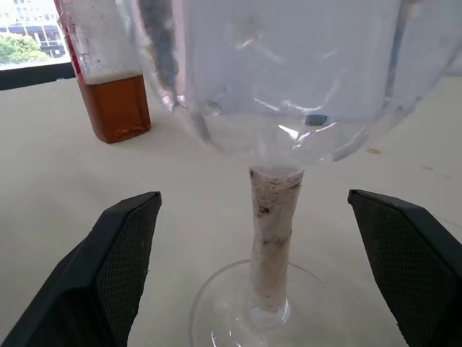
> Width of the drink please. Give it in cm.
About 5.7 cm.
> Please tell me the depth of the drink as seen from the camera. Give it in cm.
About 28.2 cm.
